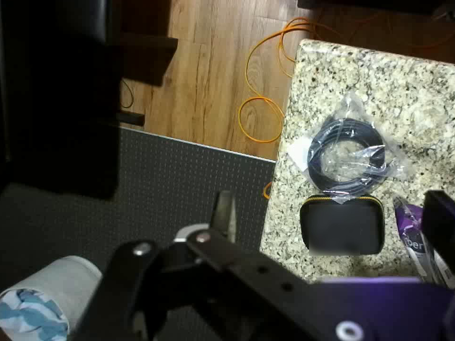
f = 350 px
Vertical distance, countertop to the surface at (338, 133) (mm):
33
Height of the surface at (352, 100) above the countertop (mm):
0
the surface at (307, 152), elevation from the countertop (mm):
16
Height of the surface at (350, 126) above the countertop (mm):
30
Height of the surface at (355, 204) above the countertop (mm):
52
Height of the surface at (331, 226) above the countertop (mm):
58
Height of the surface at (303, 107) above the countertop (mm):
0
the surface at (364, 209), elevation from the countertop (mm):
56
